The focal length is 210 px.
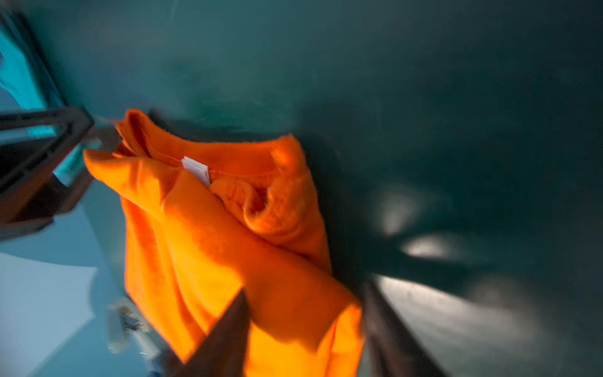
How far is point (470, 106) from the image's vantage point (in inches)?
2.48

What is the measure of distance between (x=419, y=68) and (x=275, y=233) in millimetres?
78

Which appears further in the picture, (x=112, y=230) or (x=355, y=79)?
(x=112, y=230)

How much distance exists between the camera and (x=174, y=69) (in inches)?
5.48

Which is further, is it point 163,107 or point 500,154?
point 163,107

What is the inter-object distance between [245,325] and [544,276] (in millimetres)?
103

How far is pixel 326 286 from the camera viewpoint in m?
0.085

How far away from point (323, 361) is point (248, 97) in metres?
0.130

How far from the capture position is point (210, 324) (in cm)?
12.9

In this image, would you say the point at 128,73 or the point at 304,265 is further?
the point at 128,73

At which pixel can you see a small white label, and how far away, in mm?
(195, 169), 130 mm

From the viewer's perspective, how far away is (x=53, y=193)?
16.9 cm

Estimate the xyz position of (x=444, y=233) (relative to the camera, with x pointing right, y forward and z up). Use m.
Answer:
(0.053, 0.078, -0.019)

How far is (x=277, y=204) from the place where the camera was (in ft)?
0.292

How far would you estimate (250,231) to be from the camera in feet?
0.328

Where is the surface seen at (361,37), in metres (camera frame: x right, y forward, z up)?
(0.021, 0.074, 0.046)

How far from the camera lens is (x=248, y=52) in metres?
0.102

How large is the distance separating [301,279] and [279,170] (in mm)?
43
